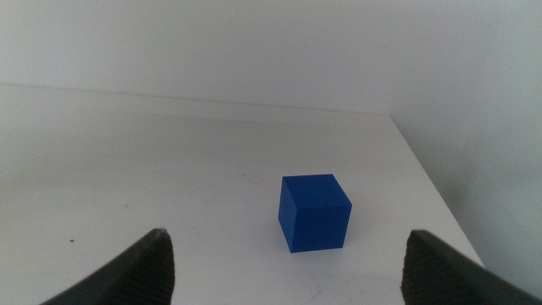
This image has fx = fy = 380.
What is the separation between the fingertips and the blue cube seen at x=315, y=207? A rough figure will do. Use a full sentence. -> The straight-line distance between the gripper tips and the blue cube seen at x=315, y=207 is 8 inches.
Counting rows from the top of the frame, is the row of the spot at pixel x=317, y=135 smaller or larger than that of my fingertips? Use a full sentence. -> The row number is smaller for the spot at pixel x=317, y=135.
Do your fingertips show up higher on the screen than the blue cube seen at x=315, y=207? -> No.
